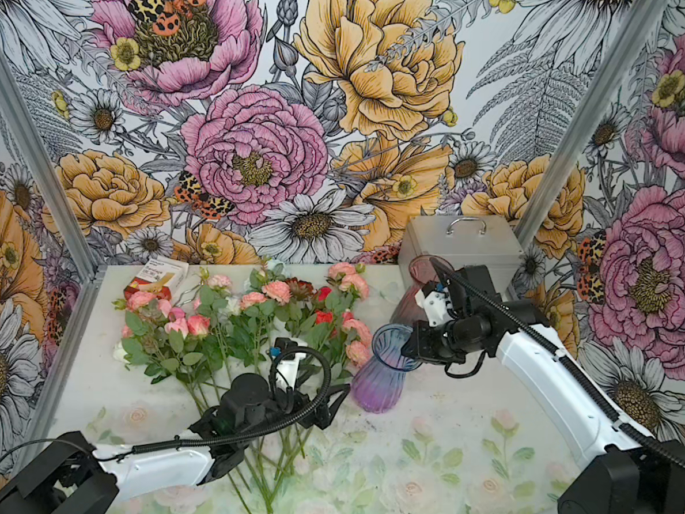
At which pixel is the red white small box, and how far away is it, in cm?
(161, 275), 116.7 cm
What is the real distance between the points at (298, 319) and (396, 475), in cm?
41.0
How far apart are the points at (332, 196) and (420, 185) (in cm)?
21.6
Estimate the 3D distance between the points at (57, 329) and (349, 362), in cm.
73.9
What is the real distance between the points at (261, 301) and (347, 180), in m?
0.363
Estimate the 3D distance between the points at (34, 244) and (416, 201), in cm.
93.0
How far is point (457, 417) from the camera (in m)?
0.953
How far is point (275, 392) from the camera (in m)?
0.729
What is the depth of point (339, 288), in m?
1.144
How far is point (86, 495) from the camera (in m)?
0.439
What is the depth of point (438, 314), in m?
0.767
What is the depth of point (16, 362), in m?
0.942
